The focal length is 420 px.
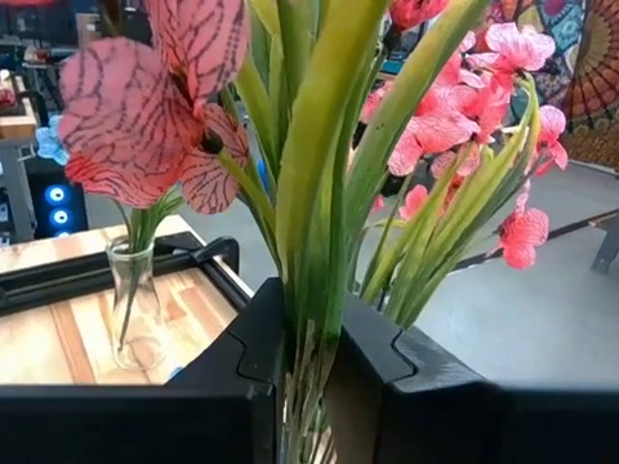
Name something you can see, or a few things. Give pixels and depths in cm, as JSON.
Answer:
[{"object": "pink flower stem", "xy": [311, 192], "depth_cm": 7.7}]

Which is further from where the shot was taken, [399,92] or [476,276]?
[476,276]

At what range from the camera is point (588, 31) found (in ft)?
14.28

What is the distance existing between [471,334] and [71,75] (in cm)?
209.4

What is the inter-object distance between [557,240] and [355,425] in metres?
3.32

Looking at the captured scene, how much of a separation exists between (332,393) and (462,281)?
241.8 cm

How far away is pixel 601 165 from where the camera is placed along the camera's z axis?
177.81 inches

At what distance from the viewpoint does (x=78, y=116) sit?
0.217ft

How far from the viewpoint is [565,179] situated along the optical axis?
420.8 cm

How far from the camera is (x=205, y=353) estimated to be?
0.07 meters

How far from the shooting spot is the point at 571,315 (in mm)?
2190

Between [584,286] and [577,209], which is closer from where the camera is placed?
[584,286]

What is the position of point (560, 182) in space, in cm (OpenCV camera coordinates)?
(231.3, -46.2, 410.8)

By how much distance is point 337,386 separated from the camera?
0.267ft

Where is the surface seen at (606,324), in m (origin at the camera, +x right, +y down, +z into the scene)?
(1.421, 0.444, 2.156)

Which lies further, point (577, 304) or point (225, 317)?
point (577, 304)

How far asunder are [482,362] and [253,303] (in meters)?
1.93

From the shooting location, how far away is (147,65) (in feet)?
0.22
